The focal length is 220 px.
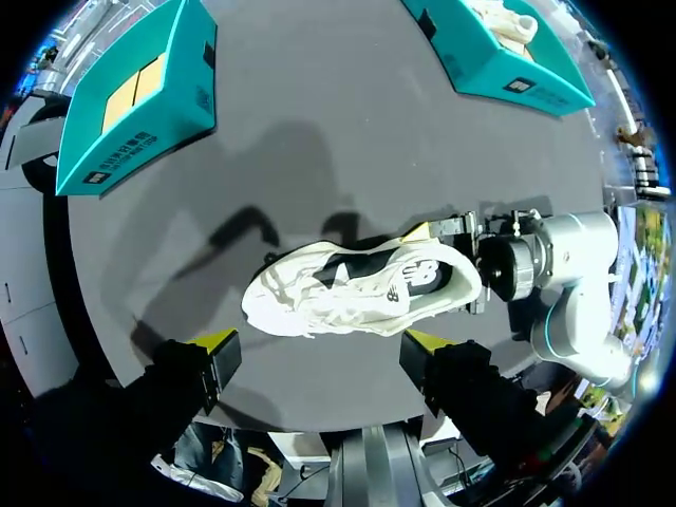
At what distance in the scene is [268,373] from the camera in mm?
346

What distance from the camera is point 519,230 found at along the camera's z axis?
21.8 centimetres

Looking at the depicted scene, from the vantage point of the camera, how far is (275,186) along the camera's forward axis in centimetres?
29.3

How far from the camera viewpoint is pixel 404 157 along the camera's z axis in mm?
282

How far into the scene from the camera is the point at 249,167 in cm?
28.9

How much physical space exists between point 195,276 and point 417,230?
0.339 metres

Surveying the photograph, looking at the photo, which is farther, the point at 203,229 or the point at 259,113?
the point at 203,229

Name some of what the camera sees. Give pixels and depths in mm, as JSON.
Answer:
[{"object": "shoe", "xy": [360, 290], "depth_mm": 224}]

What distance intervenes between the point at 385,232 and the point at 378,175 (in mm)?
79

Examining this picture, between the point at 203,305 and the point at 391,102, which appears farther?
the point at 203,305

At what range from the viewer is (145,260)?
1.038ft

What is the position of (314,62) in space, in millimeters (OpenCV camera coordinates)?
(-26, -297, 256)

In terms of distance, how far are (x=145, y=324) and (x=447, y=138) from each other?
0.668 metres

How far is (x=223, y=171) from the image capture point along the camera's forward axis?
290 mm

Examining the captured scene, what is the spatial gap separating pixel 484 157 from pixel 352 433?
2.928 feet

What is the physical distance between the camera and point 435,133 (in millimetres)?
273

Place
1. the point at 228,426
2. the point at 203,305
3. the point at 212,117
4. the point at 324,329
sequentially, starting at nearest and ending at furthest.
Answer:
the point at 324,329, the point at 212,117, the point at 203,305, the point at 228,426

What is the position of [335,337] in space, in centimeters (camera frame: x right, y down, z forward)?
(0.7, 13.1, 32.9)
